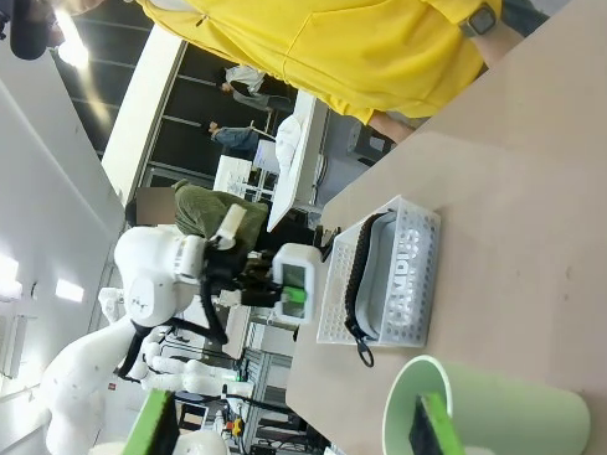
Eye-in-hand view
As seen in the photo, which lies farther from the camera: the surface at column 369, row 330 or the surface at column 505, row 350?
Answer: surface at column 369, row 330
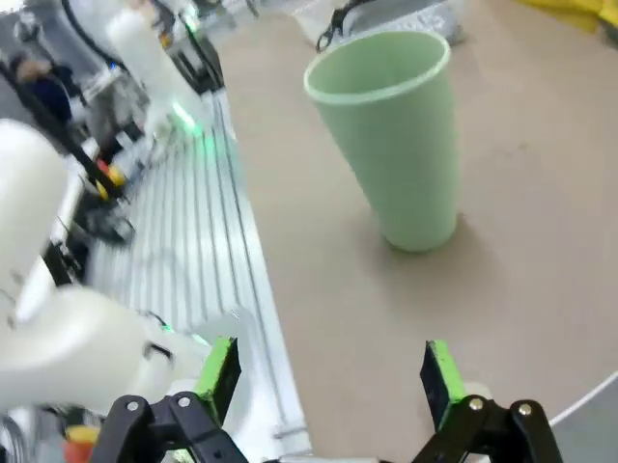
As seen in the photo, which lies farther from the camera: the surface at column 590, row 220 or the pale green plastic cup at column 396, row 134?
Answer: surface at column 590, row 220
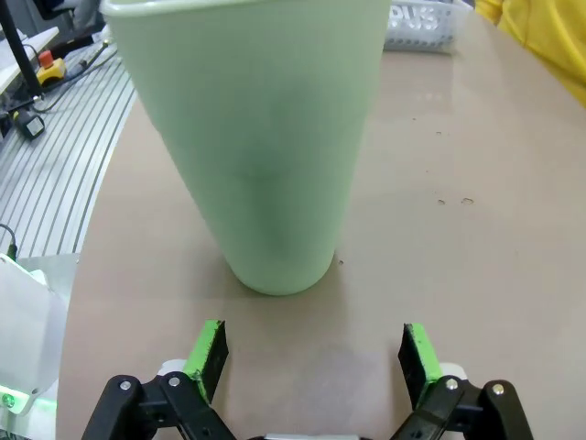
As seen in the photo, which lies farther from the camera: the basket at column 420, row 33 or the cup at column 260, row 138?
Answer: basket
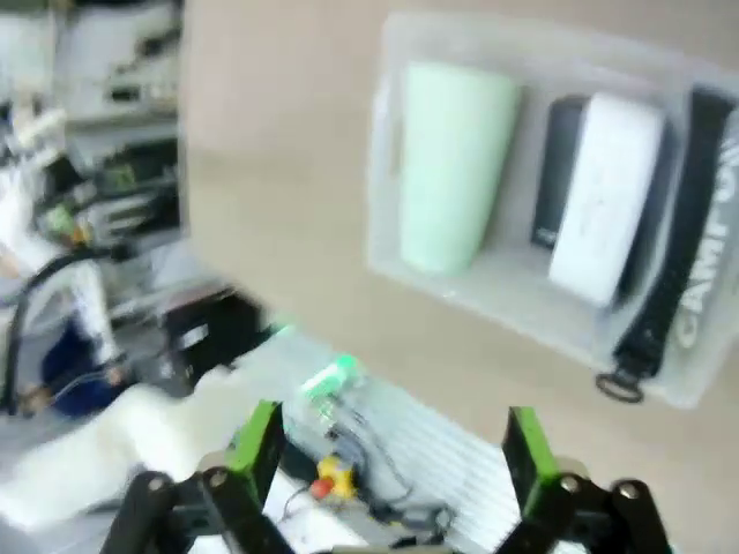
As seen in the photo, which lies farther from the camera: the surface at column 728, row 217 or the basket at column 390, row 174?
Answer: basket at column 390, row 174
